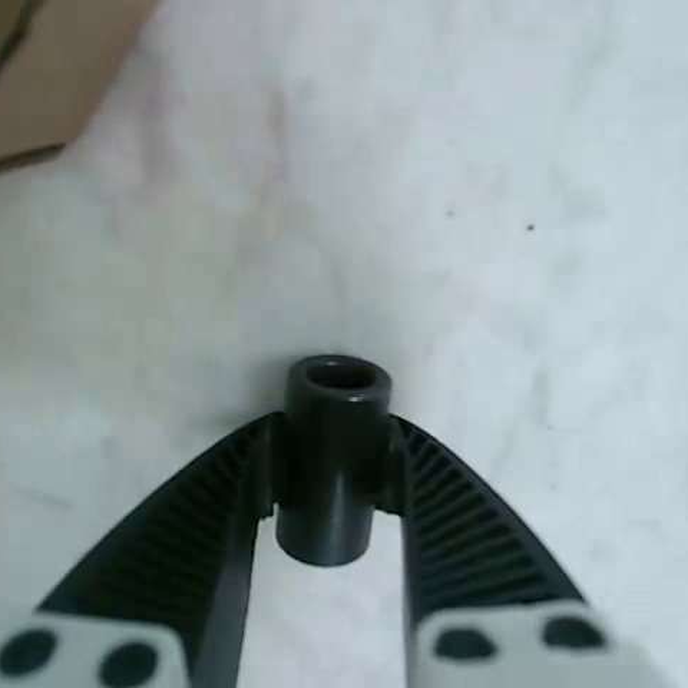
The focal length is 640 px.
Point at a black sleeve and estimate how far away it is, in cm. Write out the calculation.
Position in the image: (333, 459)
Edges: (333, 566), (347, 355)
Span in the image = sqrt((347 - 333)^2 + (566 - 355)^2) = 211 px
Physical span: about 4.1 cm
Distance = focal length * physical span / span in the image = 640 * 4.1 / 211 = 12.4 cm
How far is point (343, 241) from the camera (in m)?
0.12
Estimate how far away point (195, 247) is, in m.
0.12
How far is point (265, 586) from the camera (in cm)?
14.7
